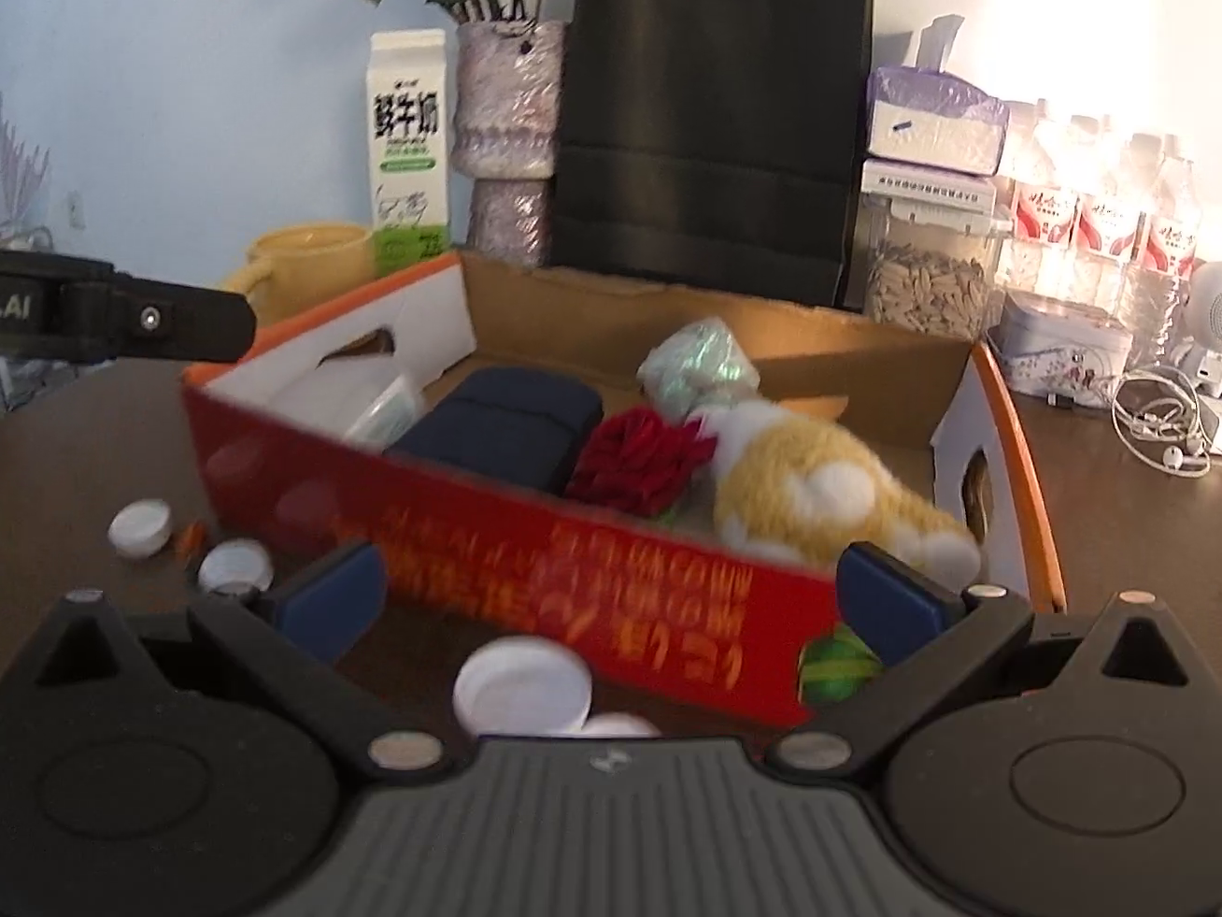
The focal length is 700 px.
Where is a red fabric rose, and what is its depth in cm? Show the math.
Location: (639, 461)
Edge pixels: (585, 446), (690, 478)
Apparent span = sqrt((690 - 585)^2 + (478 - 446)^2) = 110 px
True span ≈ 4.1 cm
Distance = focal length * true span / apparent span = 700 * 4.1 / 110 = 26.1 cm
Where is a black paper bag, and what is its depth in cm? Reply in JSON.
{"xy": [717, 56], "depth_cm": 50.9}
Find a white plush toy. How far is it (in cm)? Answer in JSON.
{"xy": [800, 486], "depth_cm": 21.0}
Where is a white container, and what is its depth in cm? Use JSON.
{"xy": [1055, 347], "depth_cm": 44.5}
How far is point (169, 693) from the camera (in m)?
0.056
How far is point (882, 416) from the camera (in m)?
0.379
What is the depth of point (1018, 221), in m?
0.499
